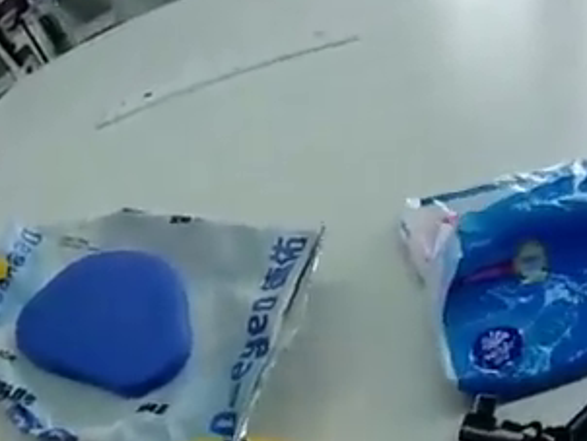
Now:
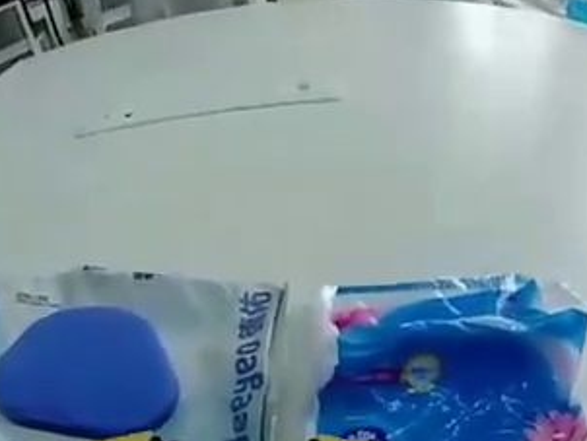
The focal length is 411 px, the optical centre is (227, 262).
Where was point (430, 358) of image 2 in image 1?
[535, 245]
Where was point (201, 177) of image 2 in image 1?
[241, 132]
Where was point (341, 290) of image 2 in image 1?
[424, 201]
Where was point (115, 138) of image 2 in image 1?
[139, 119]
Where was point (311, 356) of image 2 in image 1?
[414, 272]
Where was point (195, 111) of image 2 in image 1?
[214, 77]
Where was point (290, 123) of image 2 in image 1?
[315, 67]
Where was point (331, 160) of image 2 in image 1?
[368, 91]
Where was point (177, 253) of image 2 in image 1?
[240, 204]
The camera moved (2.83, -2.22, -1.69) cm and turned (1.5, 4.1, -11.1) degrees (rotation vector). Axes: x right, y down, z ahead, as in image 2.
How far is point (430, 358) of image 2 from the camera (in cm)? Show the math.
In image 1: (535, 245)
Lens distortion: too large to triangulate
Depth by eye ≈ 16.0 cm
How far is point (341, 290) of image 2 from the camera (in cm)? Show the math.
In image 1: (424, 201)
Lens distortion: too large to triangulate
Depth by eye ≈ 21.6 cm
